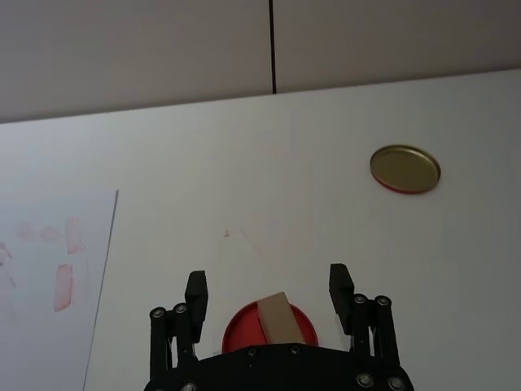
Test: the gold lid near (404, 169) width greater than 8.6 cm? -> no
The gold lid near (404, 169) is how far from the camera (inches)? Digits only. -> 12.1
